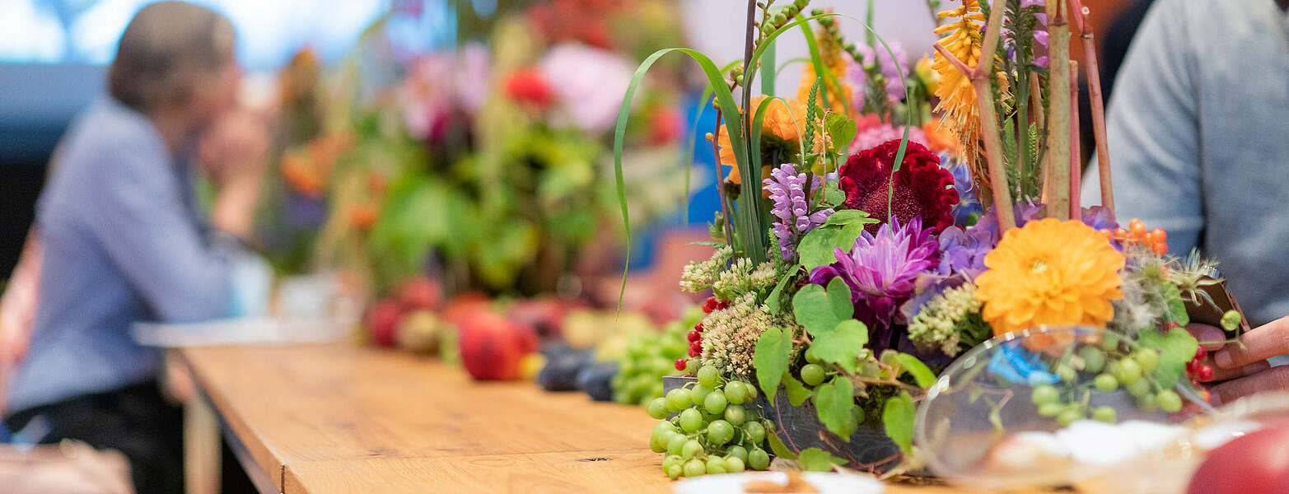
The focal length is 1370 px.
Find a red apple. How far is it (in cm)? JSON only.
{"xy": [494, 346], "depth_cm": 153.7}
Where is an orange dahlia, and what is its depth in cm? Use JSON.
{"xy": [1049, 277], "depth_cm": 80.2}
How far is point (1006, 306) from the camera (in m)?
0.801
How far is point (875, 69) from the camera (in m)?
1.055
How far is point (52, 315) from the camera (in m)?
1.997
